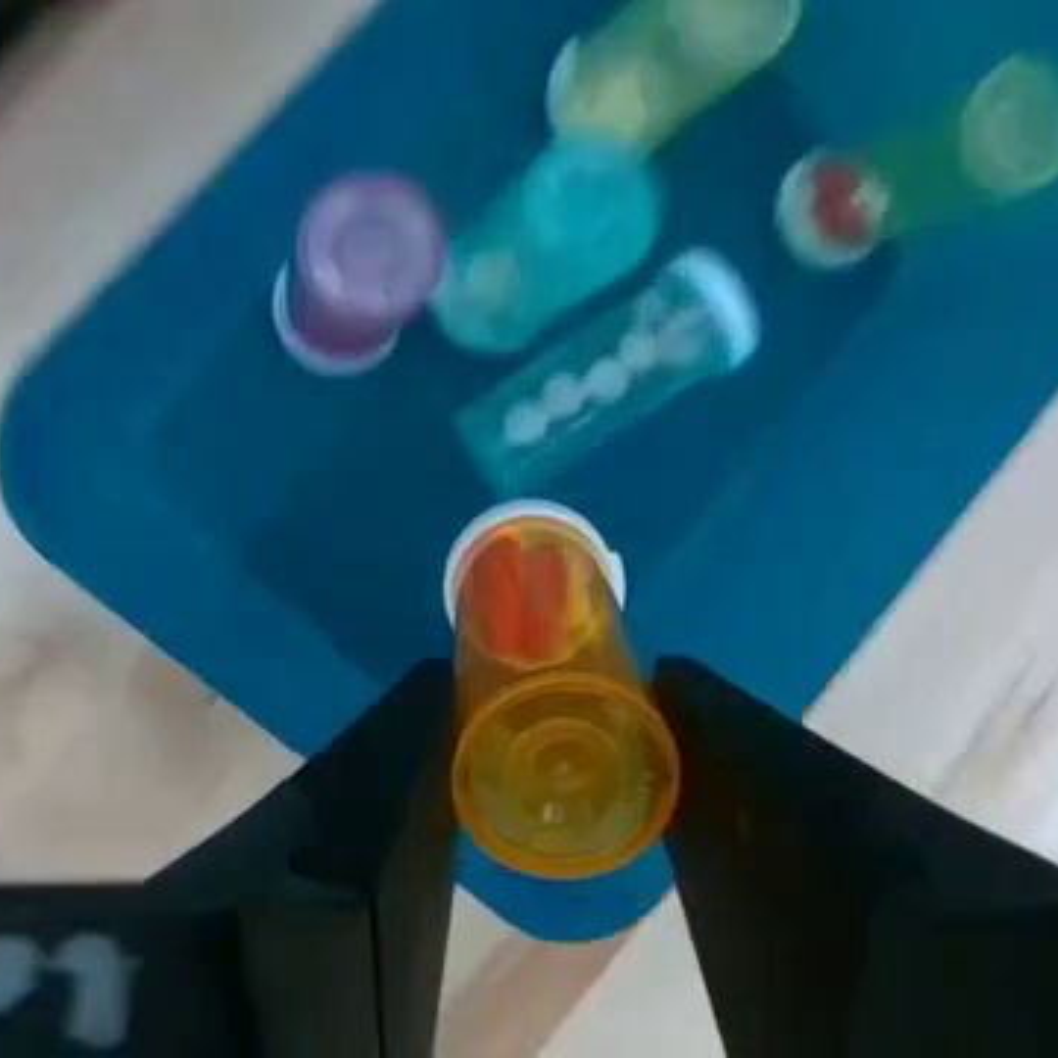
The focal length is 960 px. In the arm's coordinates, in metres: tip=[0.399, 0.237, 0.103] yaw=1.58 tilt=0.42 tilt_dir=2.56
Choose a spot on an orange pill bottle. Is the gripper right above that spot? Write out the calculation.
Orange pill bottle: pixel (556, 706)
Spot straight below the gripper: (568, 706)
Offset right in the image ≈ -0.008 m
Offset up in the image ≈ 0.004 m
Image right, in the arm's axes = (cos(yaw), sin(yaw)) = (cos(1.58), sin(1.58)) = (-0.009, 1.000)
Image up, in the arm's axes = (-sin(yaw), cos(yaw)) = (-1.000, -0.009)
Move = offset right * image right + offset up * image up = -0.008 * (-0.009, 1.000) + 0.004 * (-1.000, -0.009) = (-0.004, -0.008) m
Goal = tip + move = (0.399, 0.237) + (-0.004, -0.008) = (0.395, 0.229) m
Length of the move = sqrt((-0.004)^2 + (-0.008)^2) = 0.009 m
Lined up (within 0.02 m)? 0.009 < 0.02, so yes
